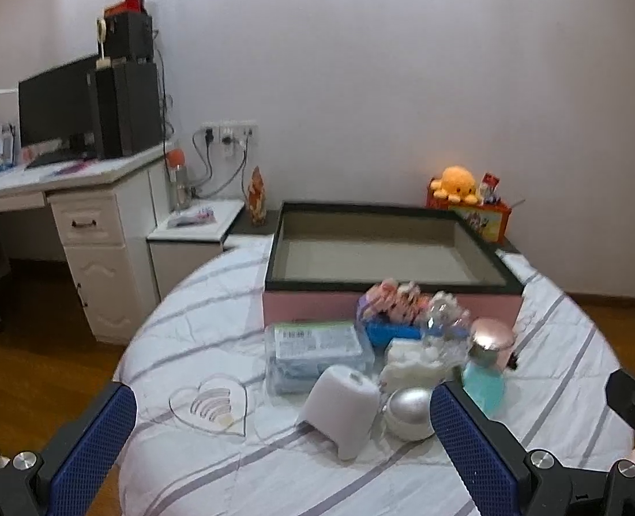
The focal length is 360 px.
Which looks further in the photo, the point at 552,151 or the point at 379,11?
the point at 552,151

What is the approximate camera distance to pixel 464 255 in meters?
0.505

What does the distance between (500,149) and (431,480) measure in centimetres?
155.4

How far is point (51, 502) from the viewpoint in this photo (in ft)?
0.151

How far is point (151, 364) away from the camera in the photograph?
0.963 feet

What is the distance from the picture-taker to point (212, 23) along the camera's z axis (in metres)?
1.205

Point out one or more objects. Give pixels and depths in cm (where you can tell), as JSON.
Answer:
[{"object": "clear packet", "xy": [318, 354]}, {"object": "large pink box", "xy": [318, 305], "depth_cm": 34.6}, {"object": "white rounded gadget", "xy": [340, 409], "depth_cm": 22.6}, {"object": "white desk", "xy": [57, 191], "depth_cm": 98.1}, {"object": "silver sphere", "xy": [406, 411], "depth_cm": 23.4}]

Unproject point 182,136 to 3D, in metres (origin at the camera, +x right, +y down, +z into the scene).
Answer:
(-0.584, -0.547, 1.430)

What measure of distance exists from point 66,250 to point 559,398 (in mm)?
1431

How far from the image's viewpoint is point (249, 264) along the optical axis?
0.472m

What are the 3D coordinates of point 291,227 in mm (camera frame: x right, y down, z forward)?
(-40, -47, 548)

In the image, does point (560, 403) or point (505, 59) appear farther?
point (505, 59)

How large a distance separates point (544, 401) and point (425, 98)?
1.354 m

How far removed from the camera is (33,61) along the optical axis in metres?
1.215

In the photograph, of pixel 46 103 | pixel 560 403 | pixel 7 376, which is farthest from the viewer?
pixel 46 103

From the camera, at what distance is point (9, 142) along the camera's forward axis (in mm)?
1375

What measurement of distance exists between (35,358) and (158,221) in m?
0.850

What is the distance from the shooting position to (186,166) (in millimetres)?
1485
